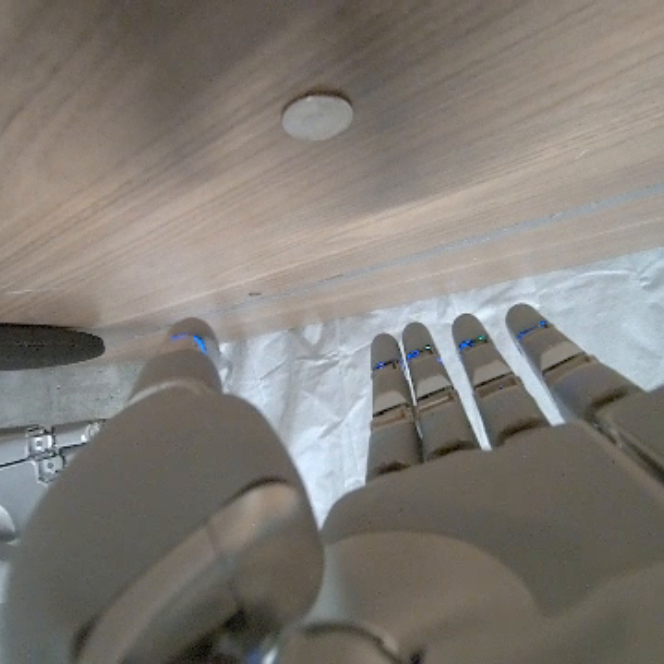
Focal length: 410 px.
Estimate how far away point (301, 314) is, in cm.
58.4
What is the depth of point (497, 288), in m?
0.57
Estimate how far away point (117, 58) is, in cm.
10.4
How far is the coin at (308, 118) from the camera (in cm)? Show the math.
True span ≈ 2.4 cm
Edges: (283, 118), (351, 118)
Apparent span = 351 − 283 = 68 px
Distance from the camera = focal length × true span / apparent span = 410 × 2.4 / 68 = 14.5 cm
